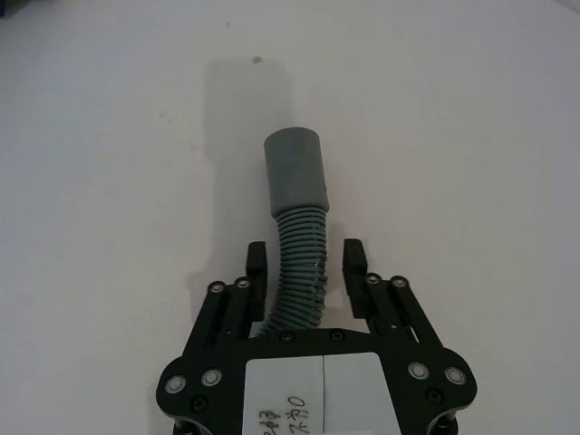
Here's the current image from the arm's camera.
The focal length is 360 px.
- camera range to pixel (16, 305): 152 mm
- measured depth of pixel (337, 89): 191 mm
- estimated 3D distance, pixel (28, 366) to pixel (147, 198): 85 mm
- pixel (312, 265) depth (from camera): 159 mm
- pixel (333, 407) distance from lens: 94 mm
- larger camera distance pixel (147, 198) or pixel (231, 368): pixel (147, 198)
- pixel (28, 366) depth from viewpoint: 148 mm
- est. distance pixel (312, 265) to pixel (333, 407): 71 mm
